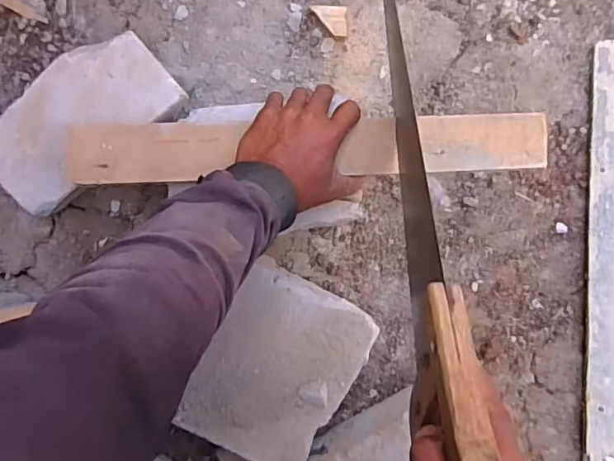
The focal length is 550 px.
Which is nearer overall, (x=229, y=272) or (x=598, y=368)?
(x=229, y=272)

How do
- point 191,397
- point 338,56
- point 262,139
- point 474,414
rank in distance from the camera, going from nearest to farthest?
point 474,414 → point 262,139 → point 191,397 → point 338,56

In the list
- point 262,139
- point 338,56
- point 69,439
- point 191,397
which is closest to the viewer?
point 69,439

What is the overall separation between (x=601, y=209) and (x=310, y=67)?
14.89 inches

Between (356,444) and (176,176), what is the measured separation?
1.108ft

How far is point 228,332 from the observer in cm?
56.7

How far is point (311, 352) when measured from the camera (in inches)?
22.86

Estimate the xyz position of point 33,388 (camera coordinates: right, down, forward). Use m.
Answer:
(-0.110, 0.064, 0.222)

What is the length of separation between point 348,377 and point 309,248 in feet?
0.521

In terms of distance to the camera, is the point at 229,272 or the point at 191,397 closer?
the point at 229,272

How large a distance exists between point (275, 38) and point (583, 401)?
566 millimetres

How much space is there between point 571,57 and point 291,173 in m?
0.395

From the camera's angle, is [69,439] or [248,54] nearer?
[69,439]

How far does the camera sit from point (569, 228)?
0.664 meters

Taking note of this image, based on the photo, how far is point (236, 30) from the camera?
621 mm

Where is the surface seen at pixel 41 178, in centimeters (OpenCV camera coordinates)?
(-26.2, -5.2, 54.3)

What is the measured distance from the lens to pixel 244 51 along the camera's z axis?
623mm

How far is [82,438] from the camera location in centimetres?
21.2

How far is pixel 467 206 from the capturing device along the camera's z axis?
0.661 meters

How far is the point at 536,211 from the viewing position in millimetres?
660

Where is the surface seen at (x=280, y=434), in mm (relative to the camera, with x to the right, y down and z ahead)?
(-29, 219, 590)

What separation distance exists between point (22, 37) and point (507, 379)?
69.8 centimetres

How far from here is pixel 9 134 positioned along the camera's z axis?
54.0 cm
